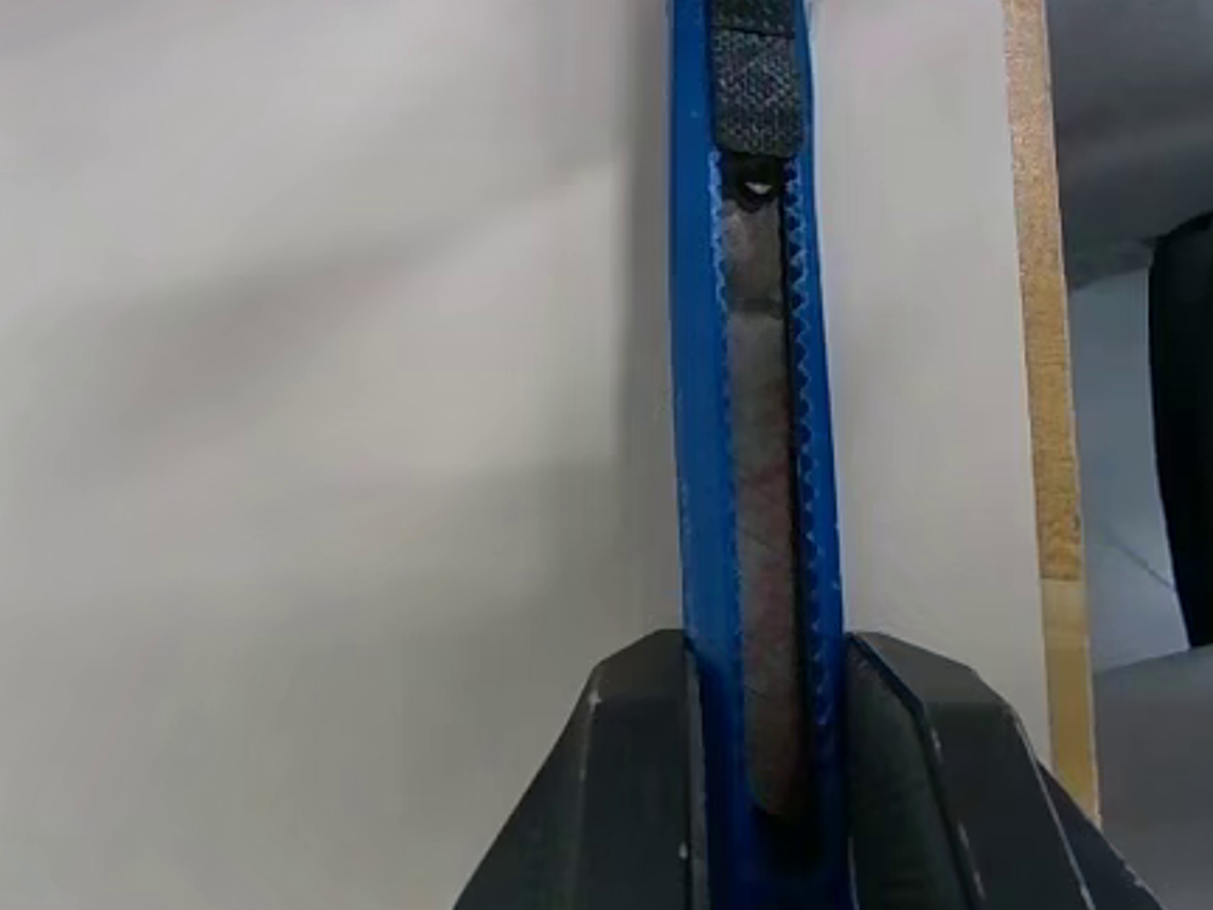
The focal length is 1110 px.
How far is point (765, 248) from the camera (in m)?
0.107
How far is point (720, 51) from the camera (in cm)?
11.0
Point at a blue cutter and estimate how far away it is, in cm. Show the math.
Pixel: (753, 450)
Opposite edges: (678, 475), (833, 468)
Size in the image = √((833 - 678)² + (475 - 468)²) = 155 px
Physical size ≈ 1.5 cm
Depth = focal length × physical size / size in the image = 1110 × 1.5 / 155 = 10.7 cm
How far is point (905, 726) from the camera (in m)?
0.078
